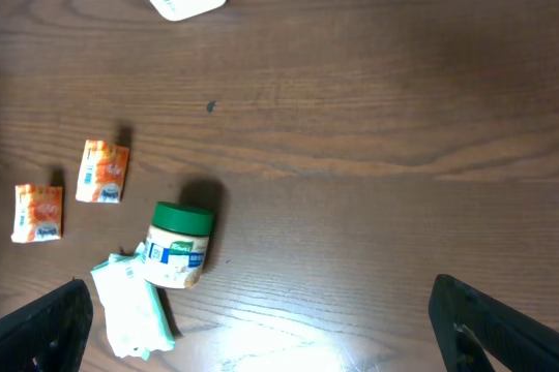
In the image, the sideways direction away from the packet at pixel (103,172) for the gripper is right.
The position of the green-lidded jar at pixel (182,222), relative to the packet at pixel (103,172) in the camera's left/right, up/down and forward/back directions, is 11 centimeters to the right, 5 centimeters down and 5 centimeters back.
